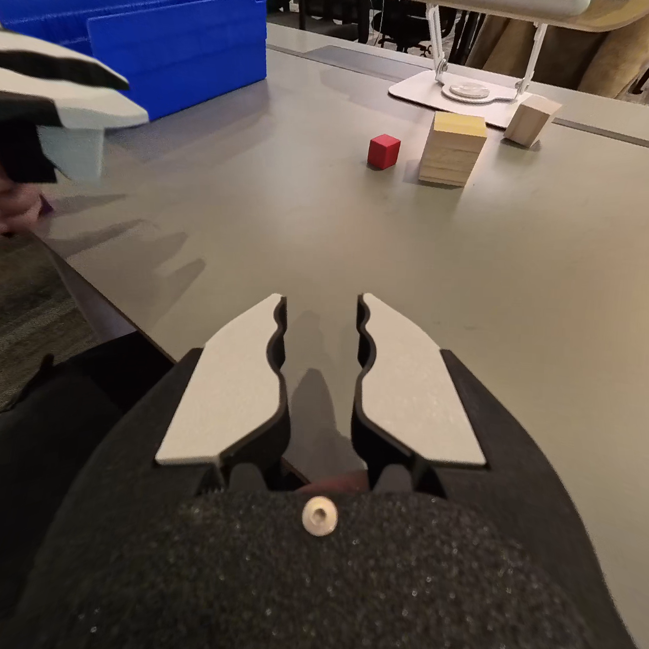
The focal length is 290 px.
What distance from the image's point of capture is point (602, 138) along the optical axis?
0.390 m

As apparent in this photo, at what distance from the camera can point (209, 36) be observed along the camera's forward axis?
1.244ft

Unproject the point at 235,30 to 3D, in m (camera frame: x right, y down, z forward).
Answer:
(-0.129, -0.425, 0.403)

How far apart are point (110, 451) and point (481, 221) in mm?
319

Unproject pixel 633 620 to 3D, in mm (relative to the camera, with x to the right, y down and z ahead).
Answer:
(129, 123, 122)

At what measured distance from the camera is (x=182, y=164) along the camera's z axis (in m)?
0.323

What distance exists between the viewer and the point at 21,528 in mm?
234

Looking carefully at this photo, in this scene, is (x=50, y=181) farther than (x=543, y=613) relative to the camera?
Yes

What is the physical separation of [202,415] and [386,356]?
55 millimetres

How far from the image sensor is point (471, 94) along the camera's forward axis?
1.446 feet

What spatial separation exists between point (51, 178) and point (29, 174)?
0.011 meters

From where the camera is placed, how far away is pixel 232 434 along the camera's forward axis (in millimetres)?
67

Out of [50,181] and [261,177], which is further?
[261,177]

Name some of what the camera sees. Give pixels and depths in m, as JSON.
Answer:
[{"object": "grey tabletop", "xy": [462, 273], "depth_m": 0.237}, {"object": "blue bin", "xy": [174, 51], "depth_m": 0.356}]

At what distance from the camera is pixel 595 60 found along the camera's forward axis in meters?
1.065

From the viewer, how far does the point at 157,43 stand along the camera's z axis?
1.104 feet

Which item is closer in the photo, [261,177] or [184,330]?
[184,330]
